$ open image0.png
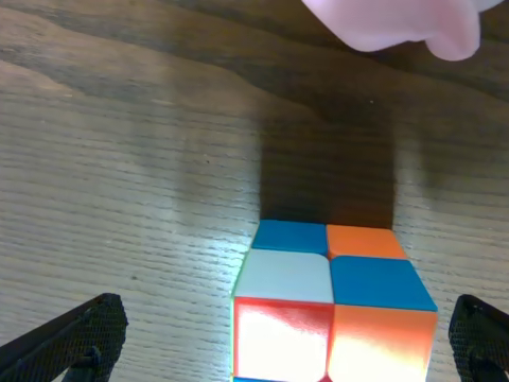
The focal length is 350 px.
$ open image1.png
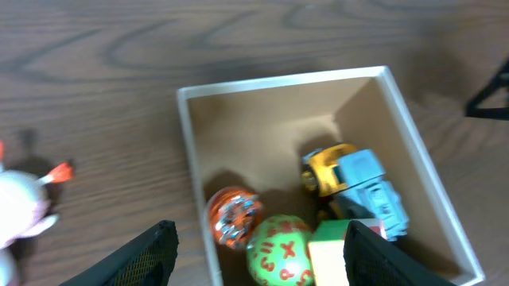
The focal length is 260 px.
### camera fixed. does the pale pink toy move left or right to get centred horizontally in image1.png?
right

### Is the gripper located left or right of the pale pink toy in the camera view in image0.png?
left

